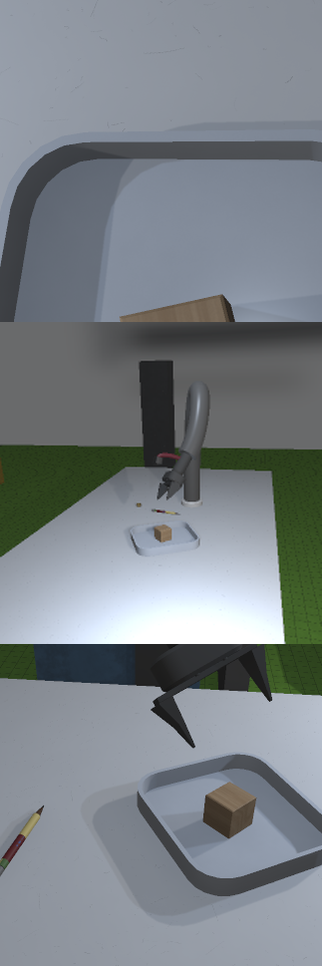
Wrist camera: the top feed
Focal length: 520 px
Query: camera to the tray at (x=192, y=234) distance pls
Result: 25.1 centimeters
Query: camera to point (x=285, y=85) distance pls
Result: 27.2 centimeters
Query: camera to point (x=231, y=172) distance pls
Result: 25.9 centimeters
Query: camera to point (x=163, y=24) distance pls
Result: 30.1 centimeters
